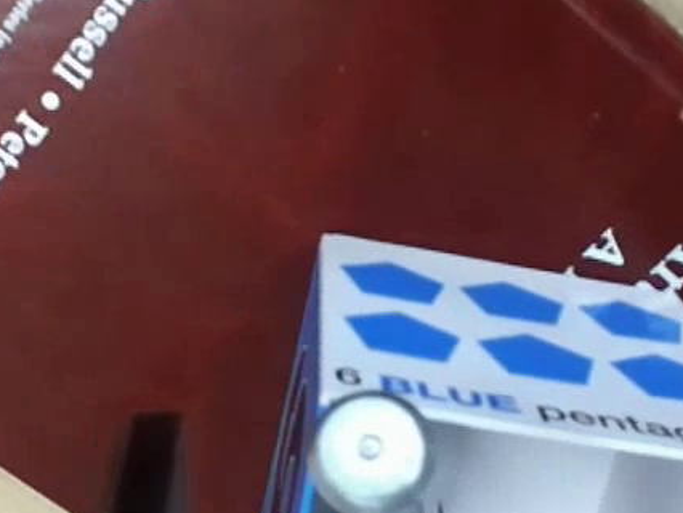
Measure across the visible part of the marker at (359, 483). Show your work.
True size ≈ 1.8 cm
Edges: (317, 489), (431, 475)
Size in the image = √((431 - 317)² + (489 - 475)²) = 115 px
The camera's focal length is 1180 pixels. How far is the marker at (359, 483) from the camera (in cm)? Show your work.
Depth = focal length × true size / size in the image = 1180 × 1.8 / 115 = 18.5 cm
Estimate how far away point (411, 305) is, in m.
0.254
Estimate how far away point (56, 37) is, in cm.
27.4
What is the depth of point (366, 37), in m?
0.272
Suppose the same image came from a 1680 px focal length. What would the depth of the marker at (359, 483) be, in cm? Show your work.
Depth = focal length × true size / size in the image = 1680 × 1.8 / 115 = 26.3 cm
